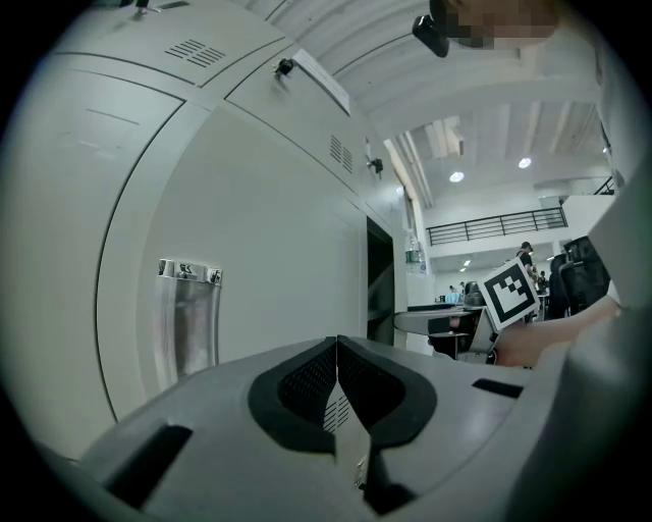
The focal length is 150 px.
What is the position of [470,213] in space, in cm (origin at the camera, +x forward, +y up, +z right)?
(417.5, 168.8, 490.4)

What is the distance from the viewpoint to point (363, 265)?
270 mm

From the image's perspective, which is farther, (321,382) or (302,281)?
(302,281)

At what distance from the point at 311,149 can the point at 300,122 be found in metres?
0.05

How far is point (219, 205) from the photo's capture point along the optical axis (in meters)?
0.10

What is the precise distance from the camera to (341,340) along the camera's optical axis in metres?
0.10

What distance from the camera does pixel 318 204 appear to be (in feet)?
0.64

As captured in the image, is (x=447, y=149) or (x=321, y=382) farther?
(x=447, y=149)

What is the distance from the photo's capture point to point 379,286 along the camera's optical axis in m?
0.31

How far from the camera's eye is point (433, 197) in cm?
505.8

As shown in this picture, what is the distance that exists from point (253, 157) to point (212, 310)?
143 mm

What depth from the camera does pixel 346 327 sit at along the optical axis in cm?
21.3

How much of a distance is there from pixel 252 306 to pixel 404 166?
5236 mm

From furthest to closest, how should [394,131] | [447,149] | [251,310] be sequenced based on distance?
[447,149] > [394,131] > [251,310]

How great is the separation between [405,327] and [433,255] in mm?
5953

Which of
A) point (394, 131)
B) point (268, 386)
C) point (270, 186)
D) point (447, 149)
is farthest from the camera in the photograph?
point (447, 149)

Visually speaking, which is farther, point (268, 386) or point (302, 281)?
point (302, 281)

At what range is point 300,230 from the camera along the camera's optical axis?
0.17 metres

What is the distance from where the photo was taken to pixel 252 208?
12.5 centimetres

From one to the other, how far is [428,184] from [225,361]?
21.301ft

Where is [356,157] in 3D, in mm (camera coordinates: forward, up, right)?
(311, 238, 59)

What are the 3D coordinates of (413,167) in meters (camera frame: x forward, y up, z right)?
(4.075, 2.964, 2.610)

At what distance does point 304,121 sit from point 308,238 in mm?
194
